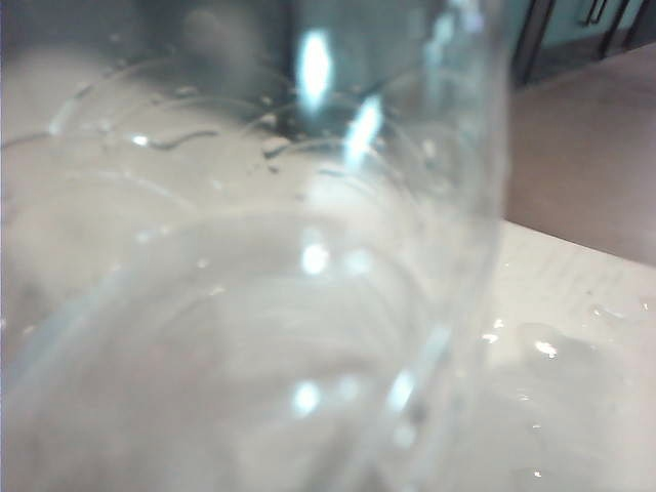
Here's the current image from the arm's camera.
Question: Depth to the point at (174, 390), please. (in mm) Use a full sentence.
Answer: Looking through the camera, the point at (174, 390) is about 197 mm away.

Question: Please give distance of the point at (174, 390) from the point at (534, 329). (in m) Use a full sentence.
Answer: The real-world distance between the point at (174, 390) and the point at (534, 329) is approximately 0.187 m.

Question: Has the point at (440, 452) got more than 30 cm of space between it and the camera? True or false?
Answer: False

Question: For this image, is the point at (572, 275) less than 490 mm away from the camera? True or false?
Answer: True

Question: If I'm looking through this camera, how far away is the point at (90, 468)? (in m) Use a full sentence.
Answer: The point at (90, 468) appears at a camera distance of 0.169 m.

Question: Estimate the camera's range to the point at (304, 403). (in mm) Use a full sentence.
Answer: Seen from the camera, the point at (304, 403) lies at a depth of 200 mm.

